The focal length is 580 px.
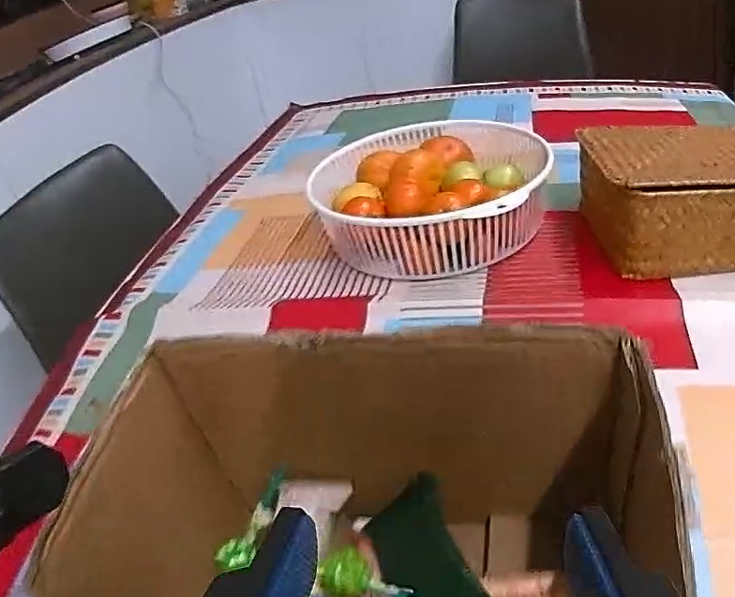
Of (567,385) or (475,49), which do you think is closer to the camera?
(567,385)

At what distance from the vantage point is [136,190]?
98.6 centimetres

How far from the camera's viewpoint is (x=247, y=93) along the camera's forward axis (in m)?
1.912

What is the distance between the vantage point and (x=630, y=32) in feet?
6.619

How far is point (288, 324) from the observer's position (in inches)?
20.88

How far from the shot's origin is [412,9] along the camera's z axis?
5.746 ft

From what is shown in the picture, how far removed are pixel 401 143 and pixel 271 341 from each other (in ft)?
1.625

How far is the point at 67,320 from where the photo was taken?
2.747 ft

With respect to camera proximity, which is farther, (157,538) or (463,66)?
(463,66)

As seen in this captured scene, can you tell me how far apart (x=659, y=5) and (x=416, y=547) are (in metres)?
2.392

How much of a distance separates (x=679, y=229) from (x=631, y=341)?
0.296m

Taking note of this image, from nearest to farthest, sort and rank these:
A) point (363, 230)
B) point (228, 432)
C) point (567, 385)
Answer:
point (567, 385)
point (228, 432)
point (363, 230)

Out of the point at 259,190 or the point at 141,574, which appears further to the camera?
the point at 259,190

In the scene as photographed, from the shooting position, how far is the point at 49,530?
193 millimetres

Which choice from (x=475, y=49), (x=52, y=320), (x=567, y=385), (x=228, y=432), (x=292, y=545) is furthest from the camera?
(x=475, y=49)

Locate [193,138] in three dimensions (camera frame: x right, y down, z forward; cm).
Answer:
(-52.1, -48.0, 162.4)

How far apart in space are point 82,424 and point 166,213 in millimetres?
621

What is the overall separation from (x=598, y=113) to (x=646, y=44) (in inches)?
62.35

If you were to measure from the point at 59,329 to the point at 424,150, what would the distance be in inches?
24.30

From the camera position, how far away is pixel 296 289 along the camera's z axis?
580mm

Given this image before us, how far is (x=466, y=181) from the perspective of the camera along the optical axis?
21.94 inches

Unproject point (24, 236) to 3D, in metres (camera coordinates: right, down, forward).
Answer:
(-0.551, -0.112, 0.808)

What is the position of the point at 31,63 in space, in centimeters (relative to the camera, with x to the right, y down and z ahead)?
(-100.7, -71.5, 140.4)
